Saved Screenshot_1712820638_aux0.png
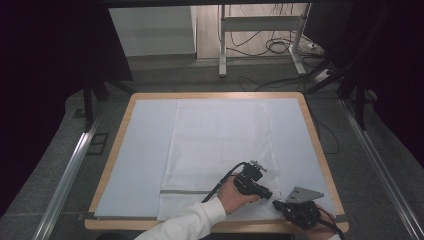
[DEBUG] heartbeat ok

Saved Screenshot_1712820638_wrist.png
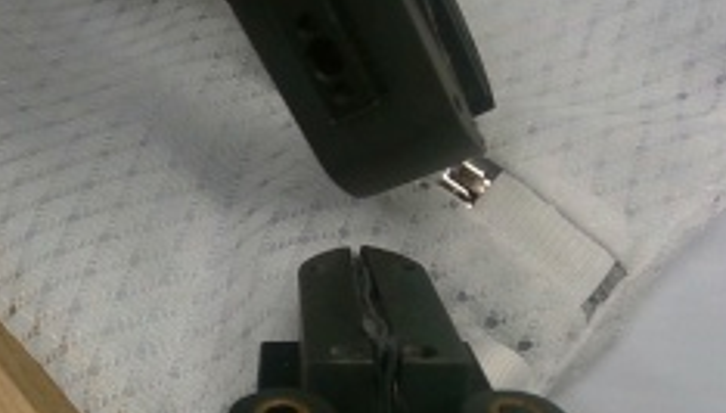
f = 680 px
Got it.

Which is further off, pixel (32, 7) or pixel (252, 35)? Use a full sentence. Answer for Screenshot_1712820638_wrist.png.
When pixel (32, 7) and pixel (252, 35) are compared by camera distance, the farther is pixel (32, 7).
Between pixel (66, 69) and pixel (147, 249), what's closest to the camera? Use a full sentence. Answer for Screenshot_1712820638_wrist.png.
The nearer to the camera, of pixel (66, 69) and pixel (147, 249), is pixel (147, 249).
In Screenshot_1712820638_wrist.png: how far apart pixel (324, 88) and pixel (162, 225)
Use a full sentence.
Pixel (324, 88) and pixel (162, 225) sit about 1.8 inches from each other.
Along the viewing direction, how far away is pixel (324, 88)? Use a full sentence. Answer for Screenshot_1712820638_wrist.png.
The z-distance from the camera to pixel (324, 88) is 4.2 inches.
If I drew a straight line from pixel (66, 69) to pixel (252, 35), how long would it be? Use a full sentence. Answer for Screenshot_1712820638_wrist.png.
Pixel (252, 35) lies at a distance from pixel (66, 69) of about 2.6 inches.
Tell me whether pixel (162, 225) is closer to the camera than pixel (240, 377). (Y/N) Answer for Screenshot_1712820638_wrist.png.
N.
